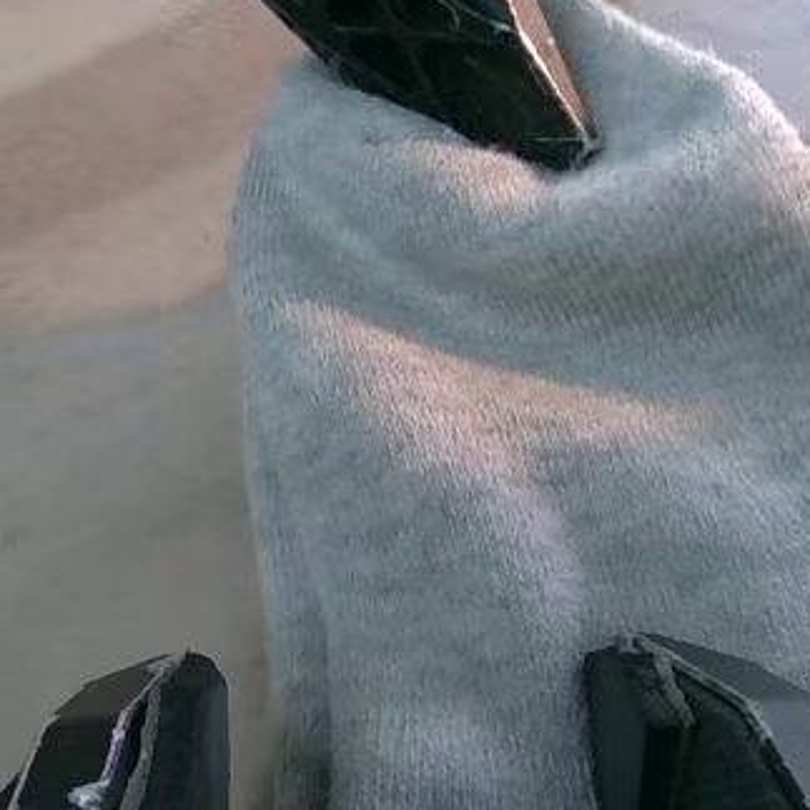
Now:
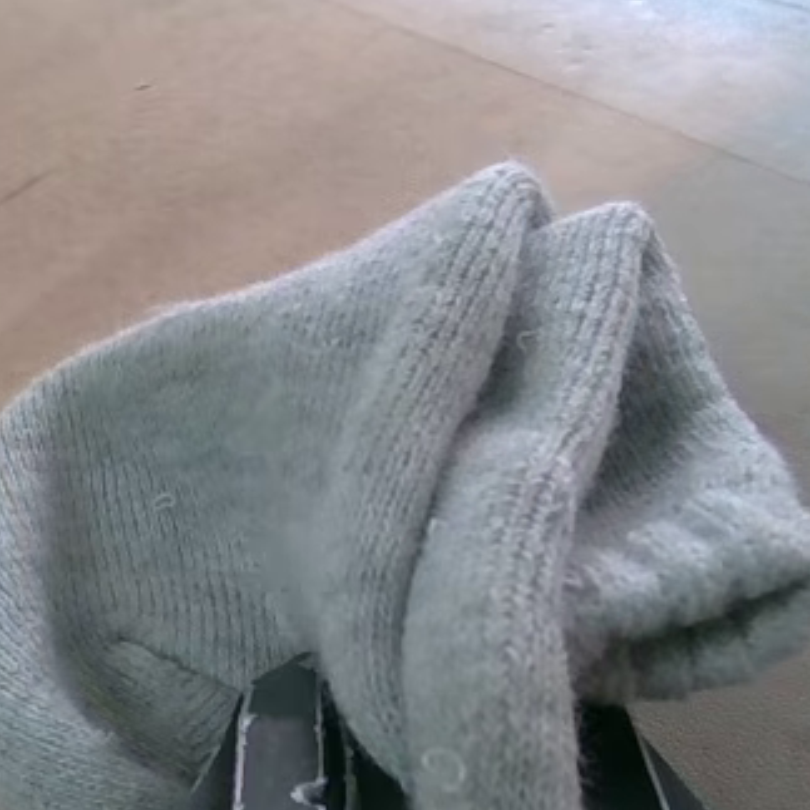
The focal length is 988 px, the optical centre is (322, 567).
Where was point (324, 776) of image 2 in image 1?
on the gripper
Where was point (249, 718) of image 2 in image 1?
on the gripper
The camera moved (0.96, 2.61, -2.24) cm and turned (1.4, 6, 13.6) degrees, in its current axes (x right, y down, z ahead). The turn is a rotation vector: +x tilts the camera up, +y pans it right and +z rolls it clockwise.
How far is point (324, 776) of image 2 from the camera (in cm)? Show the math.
In image 1: it moves with the camera, so can't triangulate
Depth ≈ 6.8 cm
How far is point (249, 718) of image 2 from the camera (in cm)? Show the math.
In image 1: it moves with the camera, so can't triangulate
Depth ≈ 7.7 cm
